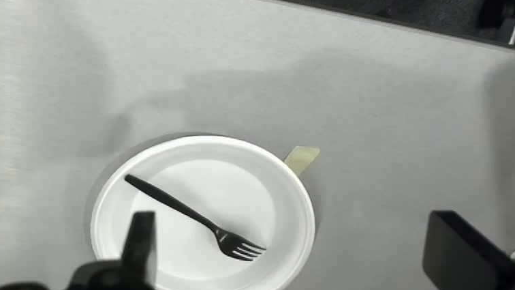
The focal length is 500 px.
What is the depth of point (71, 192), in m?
0.509
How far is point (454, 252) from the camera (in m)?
0.142
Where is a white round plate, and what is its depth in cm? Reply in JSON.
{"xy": [215, 171], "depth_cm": 49.2}
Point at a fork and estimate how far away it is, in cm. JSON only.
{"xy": [233, 245], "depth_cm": 52.3}
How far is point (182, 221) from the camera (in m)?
0.521
